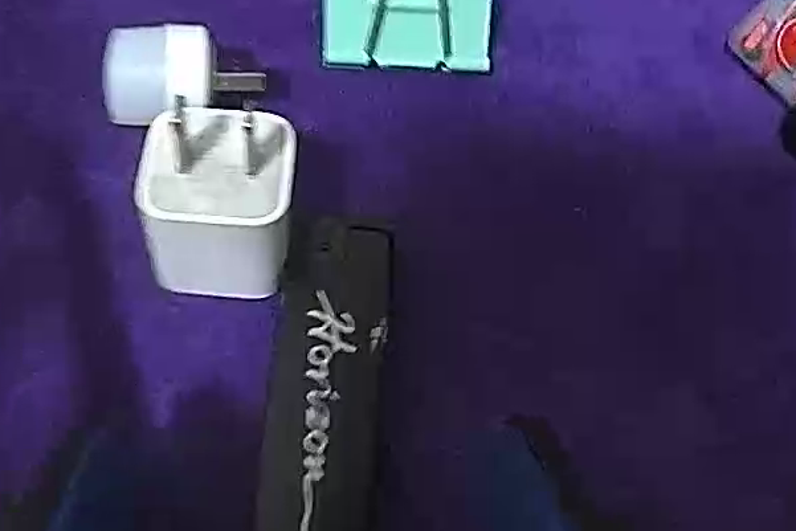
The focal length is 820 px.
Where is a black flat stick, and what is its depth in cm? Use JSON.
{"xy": [323, 419], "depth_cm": 13.9}
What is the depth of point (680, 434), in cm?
15.0
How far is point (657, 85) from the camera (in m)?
0.202
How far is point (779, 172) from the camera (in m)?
0.189
